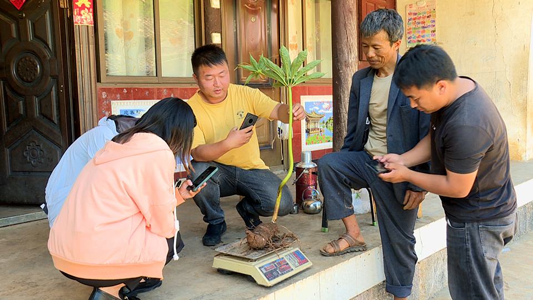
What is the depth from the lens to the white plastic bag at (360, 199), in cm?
382.4
